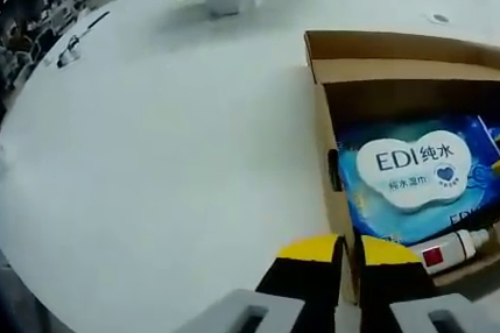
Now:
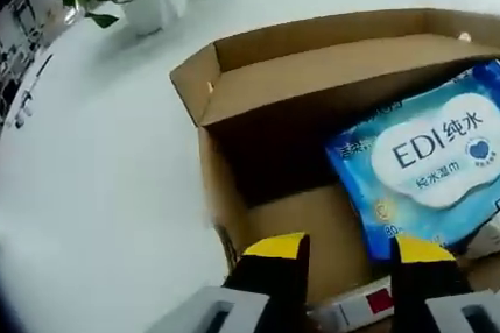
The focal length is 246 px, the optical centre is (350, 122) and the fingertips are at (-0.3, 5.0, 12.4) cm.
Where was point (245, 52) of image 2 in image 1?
[332, 47]
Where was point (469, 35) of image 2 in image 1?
out of view
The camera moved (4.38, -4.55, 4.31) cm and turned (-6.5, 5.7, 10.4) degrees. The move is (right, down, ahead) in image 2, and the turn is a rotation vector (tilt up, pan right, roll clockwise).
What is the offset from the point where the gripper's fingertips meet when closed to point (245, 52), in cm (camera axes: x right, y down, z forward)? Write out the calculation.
Match in image 1: (332, 47)
Lens distortion: too large to triangulate
Estimated depth ~ 25.8 cm
Right of the camera ~ -12.2 cm
Down from the camera ~ -8.0 cm
Offset = (right, down, depth) - fingertips = (-12.2, -8.0, 25.8) - (-0.3, 5.0, 12.4) = (-11.9, -13.0, 13.4) cm
Between the fingers? no
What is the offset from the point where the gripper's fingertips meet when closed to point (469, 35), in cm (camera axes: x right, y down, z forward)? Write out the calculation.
Match in image 1: out of view, so can't triangulate
Estimated depth ~ 27.0 cm
Right of the camera ~ 14.9 cm
Down from the camera ~ -10.9 cm
Offset = (right, down, depth) - fingertips = (14.9, -10.9, 27.0) - (-0.3, 5.0, 12.4) = (15.2, -15.9, 14.6) cm
Between the fingers? no
